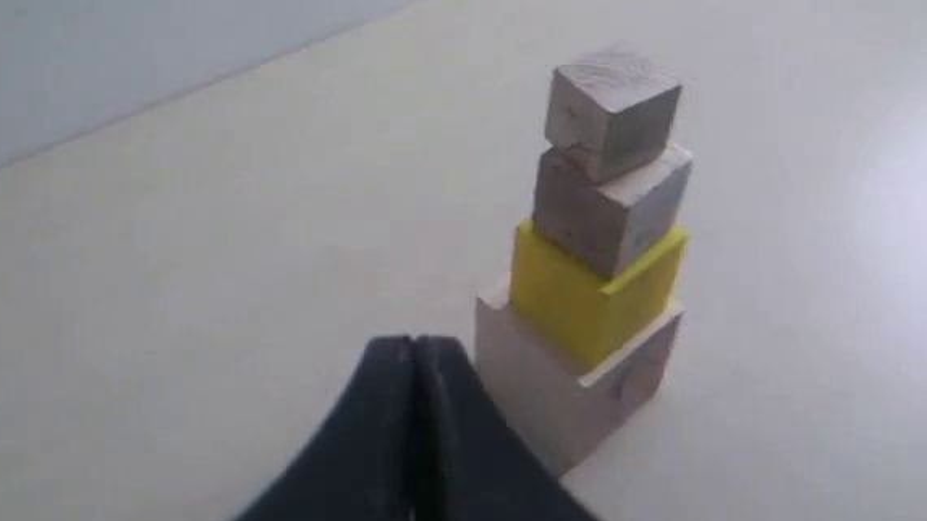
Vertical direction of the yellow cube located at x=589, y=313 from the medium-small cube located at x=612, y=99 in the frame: down
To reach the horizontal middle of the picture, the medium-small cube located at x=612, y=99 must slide left.
